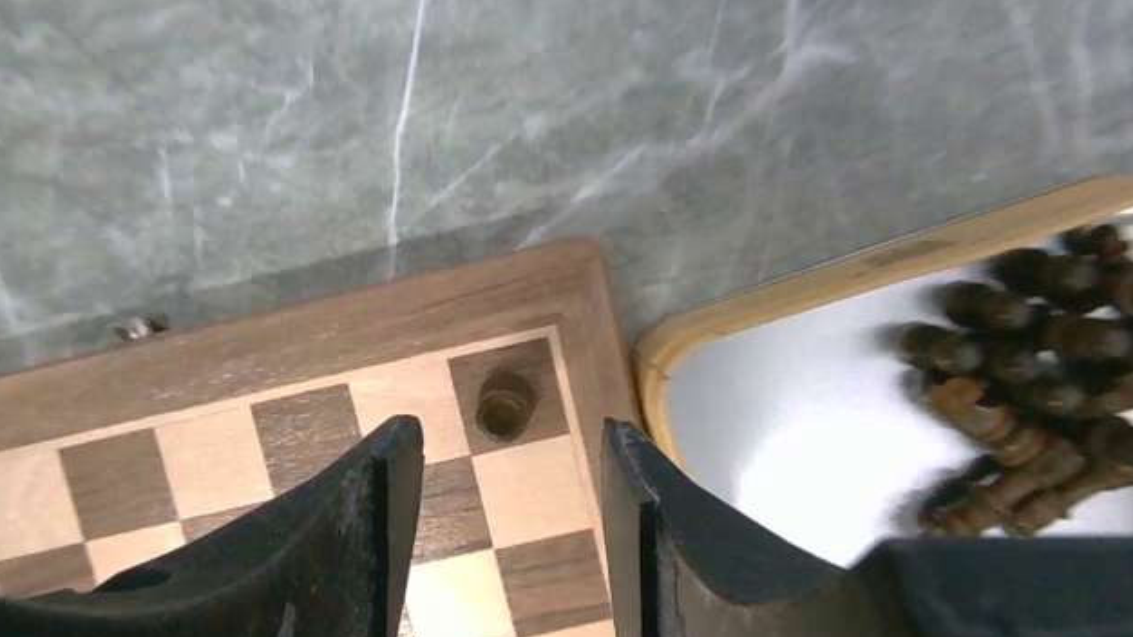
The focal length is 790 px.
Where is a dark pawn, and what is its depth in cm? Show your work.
Position in the image: (981, 306)
Opposite edges: (943, 301), (1033, 314)
Apparent size = sqrt((1033 - 943)^2 + (314 - 301)^2) = 91 px
Physical size: about 2.8 cm
Distance from the camera = focal length * physical size / apparent size = 790 * 2.8 / 91 = 24.3 cm
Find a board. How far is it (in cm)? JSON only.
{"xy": [33, 514], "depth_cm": 24.0}
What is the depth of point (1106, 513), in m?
0.264
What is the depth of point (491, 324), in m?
0.234
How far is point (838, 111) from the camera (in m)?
0.253
